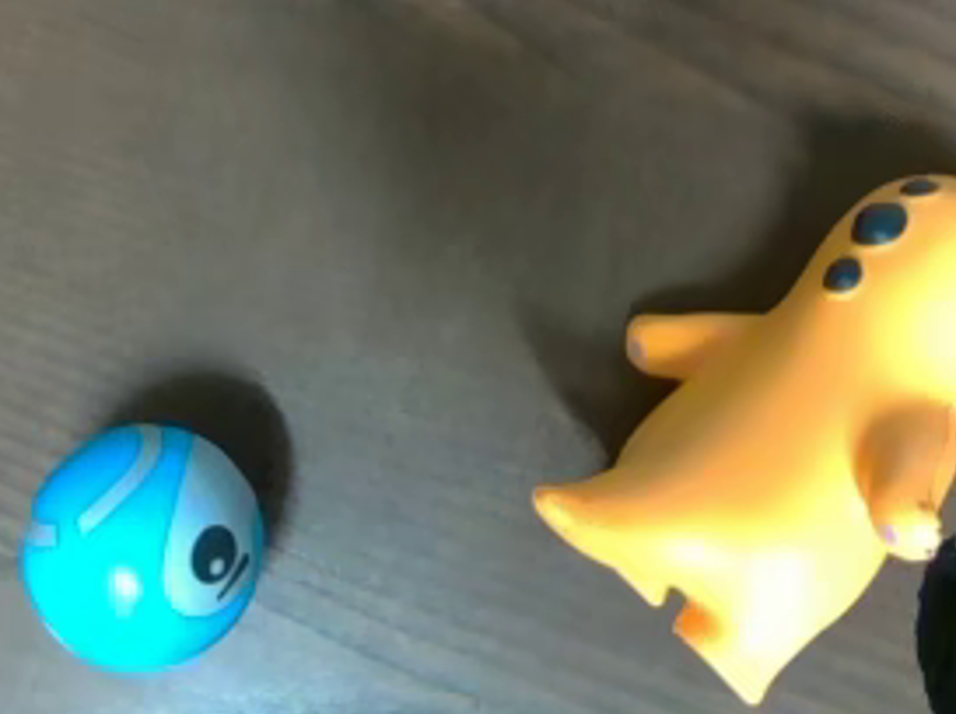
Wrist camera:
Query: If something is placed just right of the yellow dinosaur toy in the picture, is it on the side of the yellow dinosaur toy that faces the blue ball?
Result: no
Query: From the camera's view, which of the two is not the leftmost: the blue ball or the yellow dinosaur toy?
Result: the yellow dinosaur toy
